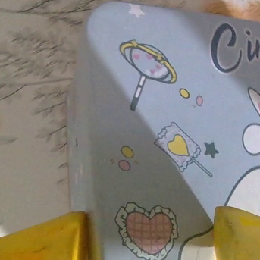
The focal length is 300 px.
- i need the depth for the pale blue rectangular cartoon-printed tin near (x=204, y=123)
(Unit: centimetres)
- 10.4 cm
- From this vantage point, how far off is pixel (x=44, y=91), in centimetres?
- 16.5 cm
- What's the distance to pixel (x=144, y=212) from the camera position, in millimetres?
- 89 mm
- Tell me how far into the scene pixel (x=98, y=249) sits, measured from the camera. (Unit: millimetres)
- 85 mm
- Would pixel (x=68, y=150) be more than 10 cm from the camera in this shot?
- yep
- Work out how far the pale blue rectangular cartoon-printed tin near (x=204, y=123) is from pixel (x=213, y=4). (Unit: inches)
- 6.3 in
